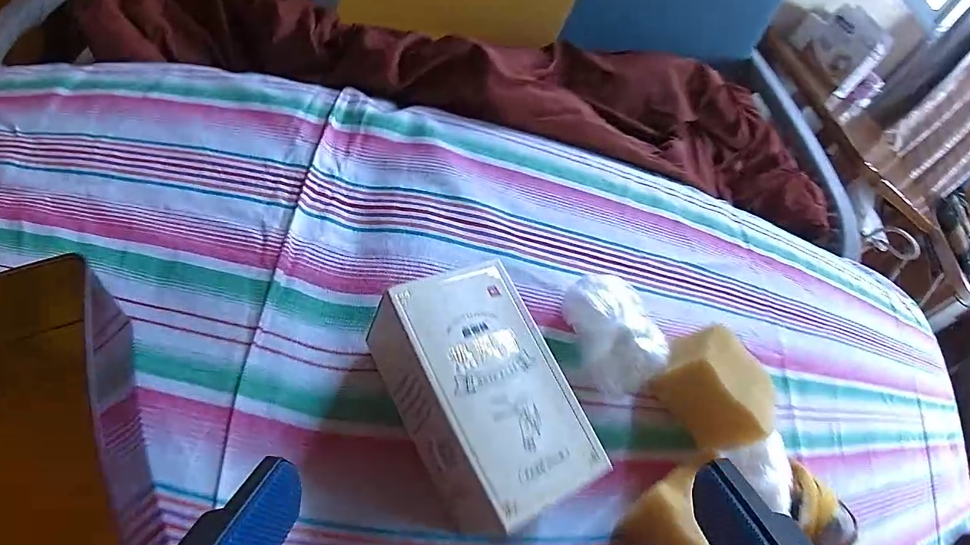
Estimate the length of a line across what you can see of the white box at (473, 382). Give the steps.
Real size ≈ 9.5 cm
Endpoints: (419, 280), (543, 511)
Apparent size = √((543 − 419)² + (511 − 280)²) = 262 px
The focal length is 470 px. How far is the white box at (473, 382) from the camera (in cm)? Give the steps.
Depth = focal length × real size / apparent size = 470 × 9.5 / 262 = 17.0 cm
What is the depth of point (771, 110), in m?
0.679
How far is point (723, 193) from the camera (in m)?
0.516
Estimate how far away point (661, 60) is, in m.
0.444
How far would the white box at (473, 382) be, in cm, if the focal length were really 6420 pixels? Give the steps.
Depth = focal length × real size / apparent size = 6420 × 9.5 / 262 = 232.8 cm
